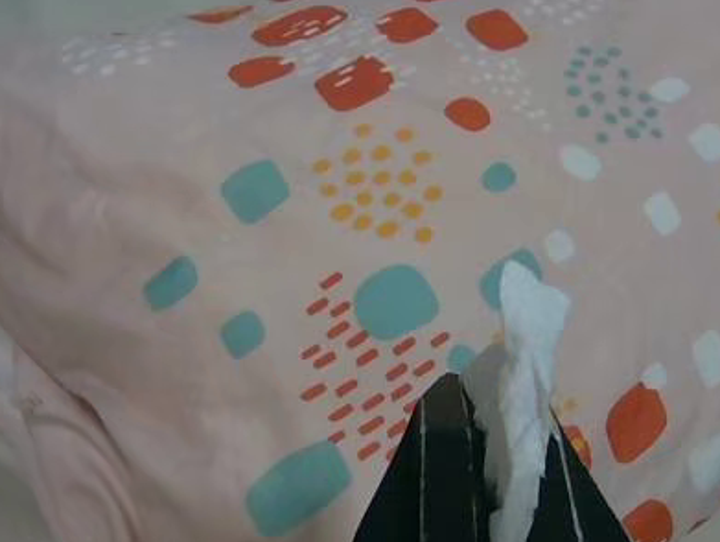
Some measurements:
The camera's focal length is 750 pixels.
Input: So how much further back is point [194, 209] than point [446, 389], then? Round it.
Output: approximately 8 inches
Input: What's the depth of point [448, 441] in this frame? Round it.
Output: approximately 3 inches
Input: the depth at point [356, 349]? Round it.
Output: approximately 11 inches
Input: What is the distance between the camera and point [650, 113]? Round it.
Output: approximately 13 inches
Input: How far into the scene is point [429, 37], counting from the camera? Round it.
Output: approximately 13 inches
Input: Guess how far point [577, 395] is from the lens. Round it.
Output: approximately 11 inches
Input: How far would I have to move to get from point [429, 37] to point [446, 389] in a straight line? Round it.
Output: approximately 11 inches
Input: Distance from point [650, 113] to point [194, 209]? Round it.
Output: approximately 8 inches
